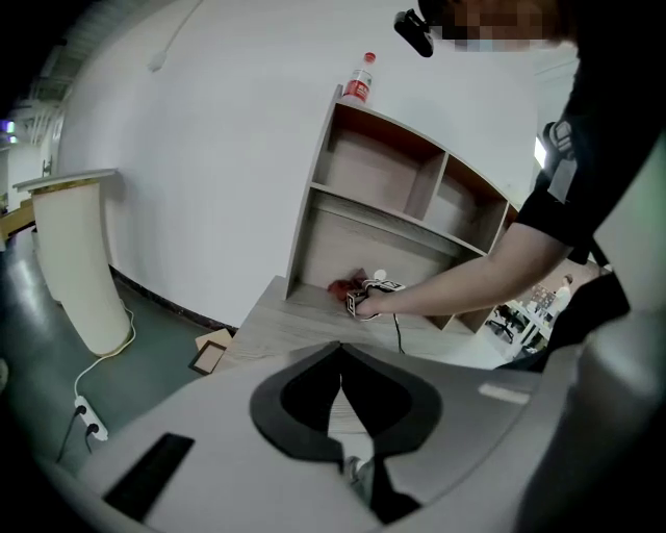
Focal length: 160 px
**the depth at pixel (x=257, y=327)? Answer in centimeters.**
34.3 cm.

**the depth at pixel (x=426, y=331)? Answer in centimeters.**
52.7 cm.

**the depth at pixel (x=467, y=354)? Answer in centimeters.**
44.9 cm.

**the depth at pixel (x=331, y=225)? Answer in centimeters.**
51.4 cm.

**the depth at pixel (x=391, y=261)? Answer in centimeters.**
57.2 cm.

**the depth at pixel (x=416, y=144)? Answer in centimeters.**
34.1 cm.

